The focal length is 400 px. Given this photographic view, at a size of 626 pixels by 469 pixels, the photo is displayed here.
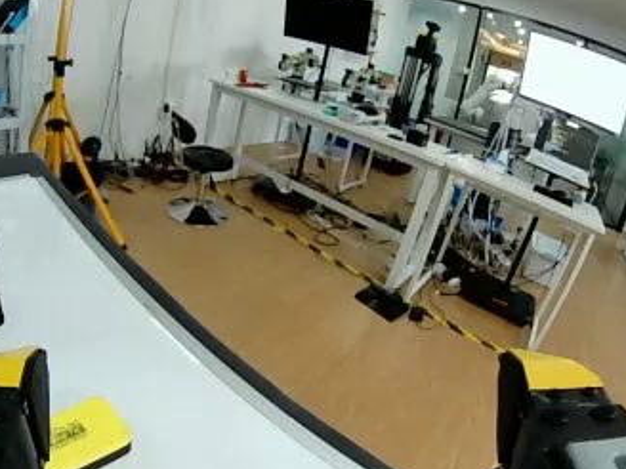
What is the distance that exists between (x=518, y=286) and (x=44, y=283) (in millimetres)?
2699

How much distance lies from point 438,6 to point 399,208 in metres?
3.724

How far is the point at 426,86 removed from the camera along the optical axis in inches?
162.67

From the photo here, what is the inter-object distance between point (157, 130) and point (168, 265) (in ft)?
4.861

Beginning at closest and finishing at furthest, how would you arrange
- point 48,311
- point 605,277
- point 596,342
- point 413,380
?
point 48,311 < point 413,380 < point 596,342 < point 605,277

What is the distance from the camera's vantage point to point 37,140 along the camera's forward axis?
187.5cm

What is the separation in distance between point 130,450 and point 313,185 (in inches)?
116.26

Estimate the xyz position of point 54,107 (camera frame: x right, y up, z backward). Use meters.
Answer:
(-1.251, 0.588, -1.588)

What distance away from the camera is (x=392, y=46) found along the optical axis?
5.306m

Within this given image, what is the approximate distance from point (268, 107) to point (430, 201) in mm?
1007

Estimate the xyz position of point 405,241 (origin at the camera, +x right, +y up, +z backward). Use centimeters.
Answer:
(46.3, -3.9, -198.1)

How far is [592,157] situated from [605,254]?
251.9cm

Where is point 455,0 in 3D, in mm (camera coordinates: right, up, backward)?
(2170, 3297, -4884)

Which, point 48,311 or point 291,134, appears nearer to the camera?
point 48,311

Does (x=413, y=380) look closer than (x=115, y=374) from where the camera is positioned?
No

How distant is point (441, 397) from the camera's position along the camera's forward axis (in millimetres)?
1447

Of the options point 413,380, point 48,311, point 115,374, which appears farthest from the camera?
point 413,380

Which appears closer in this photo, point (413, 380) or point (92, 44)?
point (413, 380)

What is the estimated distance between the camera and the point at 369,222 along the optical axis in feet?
7.698

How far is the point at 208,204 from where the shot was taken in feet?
8.100

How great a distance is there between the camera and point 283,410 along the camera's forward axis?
14.26 inches

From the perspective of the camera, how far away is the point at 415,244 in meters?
2.095

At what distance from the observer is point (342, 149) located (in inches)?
169.68
